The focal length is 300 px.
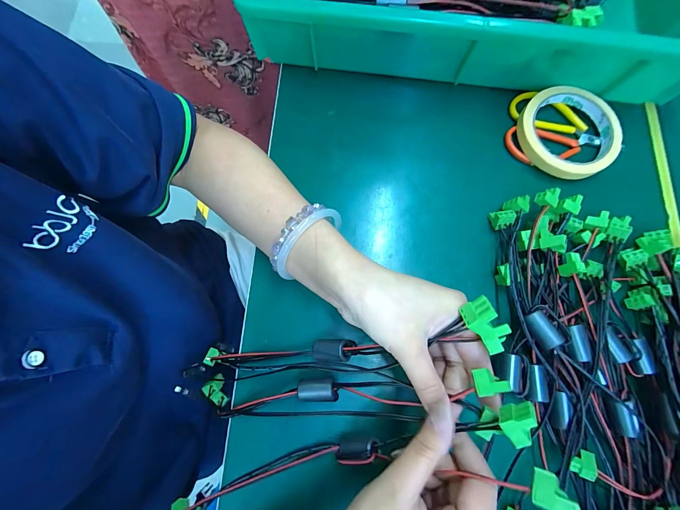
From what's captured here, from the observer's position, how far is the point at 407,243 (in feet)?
0.932

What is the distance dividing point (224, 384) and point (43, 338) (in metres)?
0.164

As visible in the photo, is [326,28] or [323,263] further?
[326,28]

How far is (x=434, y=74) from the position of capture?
31.5 cm

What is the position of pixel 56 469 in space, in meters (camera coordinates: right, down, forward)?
(-0.177, 0.134, 0.186)

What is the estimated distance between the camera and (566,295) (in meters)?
0.259

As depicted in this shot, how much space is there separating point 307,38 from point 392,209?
18.0 centimetres

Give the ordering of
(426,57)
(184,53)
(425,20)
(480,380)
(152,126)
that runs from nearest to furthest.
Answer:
(480,380)
(152,126)
(425,20)
(426,57)
(184,53)

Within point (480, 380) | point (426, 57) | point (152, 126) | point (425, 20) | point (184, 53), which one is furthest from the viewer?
point (184, 53)

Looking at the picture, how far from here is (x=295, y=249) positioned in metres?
0.211

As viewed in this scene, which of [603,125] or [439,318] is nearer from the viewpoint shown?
[439,318]

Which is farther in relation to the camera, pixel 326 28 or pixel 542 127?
pixel 542 127

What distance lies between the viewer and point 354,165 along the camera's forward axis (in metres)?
0.305

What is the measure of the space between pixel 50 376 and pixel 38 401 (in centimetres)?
1.4

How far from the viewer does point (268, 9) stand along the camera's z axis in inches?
10.00

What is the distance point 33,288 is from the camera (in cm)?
17.2

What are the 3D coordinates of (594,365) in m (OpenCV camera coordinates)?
(0.197, 0.085, 0.231)

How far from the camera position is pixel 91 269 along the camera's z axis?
0.660ft

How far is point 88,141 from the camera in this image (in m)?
0.172

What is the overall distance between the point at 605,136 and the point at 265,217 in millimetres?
345

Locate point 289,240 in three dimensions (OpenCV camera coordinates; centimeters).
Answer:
(-3.6, -1.1, 21.2)

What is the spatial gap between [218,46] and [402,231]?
420mm

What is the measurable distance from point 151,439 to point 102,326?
0.488ft
